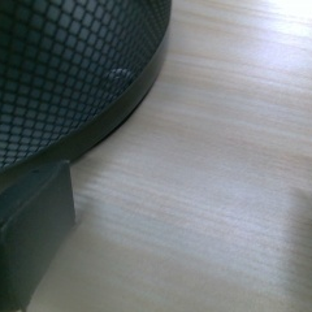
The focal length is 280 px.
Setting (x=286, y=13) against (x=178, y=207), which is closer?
(x=178, y=207)

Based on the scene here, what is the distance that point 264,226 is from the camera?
0.103m

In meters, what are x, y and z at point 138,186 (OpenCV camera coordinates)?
(-0.007, 0.012, 0.111)

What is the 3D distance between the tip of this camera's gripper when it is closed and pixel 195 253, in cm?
3.1

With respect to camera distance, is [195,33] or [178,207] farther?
[195,33]

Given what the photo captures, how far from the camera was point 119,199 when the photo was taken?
0.110 metres

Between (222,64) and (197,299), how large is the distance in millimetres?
104

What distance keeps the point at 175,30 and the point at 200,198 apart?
9.2 centimetres

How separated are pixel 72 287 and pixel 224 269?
0.174 ft

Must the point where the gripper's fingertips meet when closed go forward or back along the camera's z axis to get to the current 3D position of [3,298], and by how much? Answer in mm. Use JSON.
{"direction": "back", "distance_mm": 46}

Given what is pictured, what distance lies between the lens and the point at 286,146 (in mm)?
115

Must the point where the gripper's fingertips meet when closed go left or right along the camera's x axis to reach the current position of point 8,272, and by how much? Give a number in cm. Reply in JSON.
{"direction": "left", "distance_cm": 4.7}

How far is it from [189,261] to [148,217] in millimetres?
21

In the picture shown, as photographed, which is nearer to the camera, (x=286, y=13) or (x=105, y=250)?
(x=105, y=250)

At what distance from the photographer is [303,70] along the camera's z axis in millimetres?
133

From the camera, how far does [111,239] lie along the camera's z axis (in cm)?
10.3

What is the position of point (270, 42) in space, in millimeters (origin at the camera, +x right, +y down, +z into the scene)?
(59, -59, 143)

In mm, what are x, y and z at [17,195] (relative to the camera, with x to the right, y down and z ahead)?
(-34, 10, 71)

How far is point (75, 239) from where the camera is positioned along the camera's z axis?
104 mm

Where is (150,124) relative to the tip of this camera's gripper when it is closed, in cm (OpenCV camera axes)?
(-1.6, -2.0, 1.1)

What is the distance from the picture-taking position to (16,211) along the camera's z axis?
66 millimetres

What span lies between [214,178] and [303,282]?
0.156 ft

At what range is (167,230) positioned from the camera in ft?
0.342

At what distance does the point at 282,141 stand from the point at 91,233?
0.085 metres

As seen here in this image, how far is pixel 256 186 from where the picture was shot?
0.359 ft
